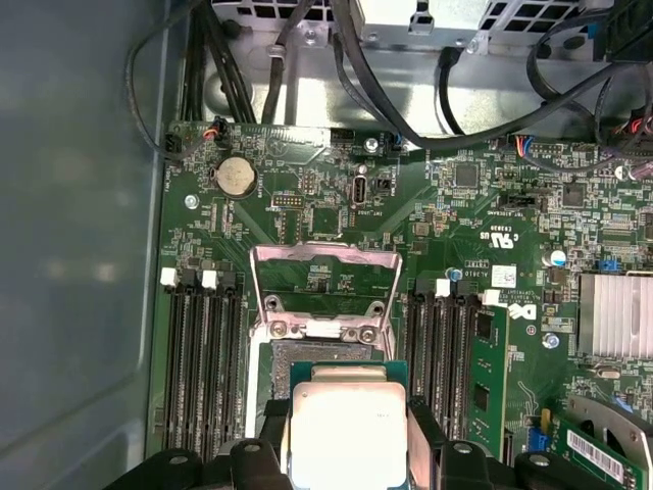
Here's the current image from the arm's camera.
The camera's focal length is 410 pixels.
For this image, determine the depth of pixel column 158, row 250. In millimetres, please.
216 mm.
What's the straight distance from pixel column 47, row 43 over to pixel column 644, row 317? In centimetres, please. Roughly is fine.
28 cm.
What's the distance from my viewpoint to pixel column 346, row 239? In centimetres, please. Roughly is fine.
22 cm.
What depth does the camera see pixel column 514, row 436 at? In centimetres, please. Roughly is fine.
21 cm.
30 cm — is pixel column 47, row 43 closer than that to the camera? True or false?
True.
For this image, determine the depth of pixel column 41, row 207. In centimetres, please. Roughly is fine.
13 cm.
